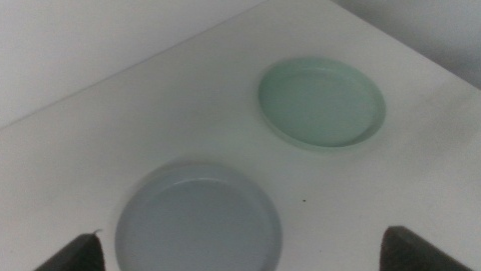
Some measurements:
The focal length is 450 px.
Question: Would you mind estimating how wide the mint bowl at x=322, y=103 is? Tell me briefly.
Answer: 0.192 metres wide.

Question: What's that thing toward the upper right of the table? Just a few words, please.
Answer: A shallow round dish

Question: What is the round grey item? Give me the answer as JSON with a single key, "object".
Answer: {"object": "plate or shallow bowl"}

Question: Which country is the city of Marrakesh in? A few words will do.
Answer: It's in Morocco

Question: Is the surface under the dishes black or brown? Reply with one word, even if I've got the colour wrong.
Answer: White

